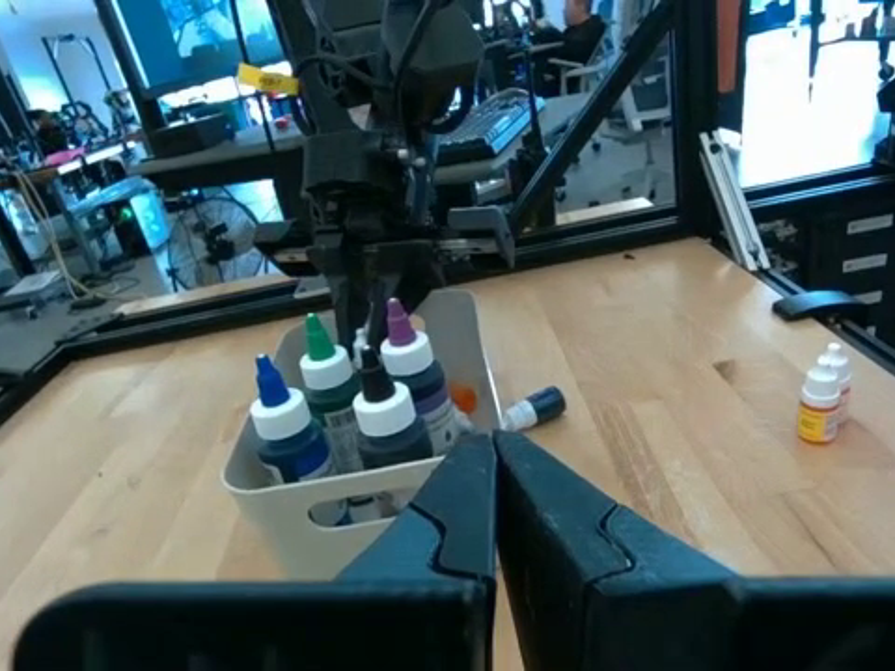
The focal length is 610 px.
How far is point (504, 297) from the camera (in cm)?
60.5
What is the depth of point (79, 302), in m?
3.802
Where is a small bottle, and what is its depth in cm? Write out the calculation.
Pixel: (821, 390)
Opposite edges: (817, 443), (822, 357)
Apparent size = √((822 - 817)² + (443 - 357)²) = 86 px
Physical size ≈ 4.8 cm
Depth = focal length · physical size / apparent size = 610 · 4.8 / 86 = 34.0 cm
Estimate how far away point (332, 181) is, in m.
0.363
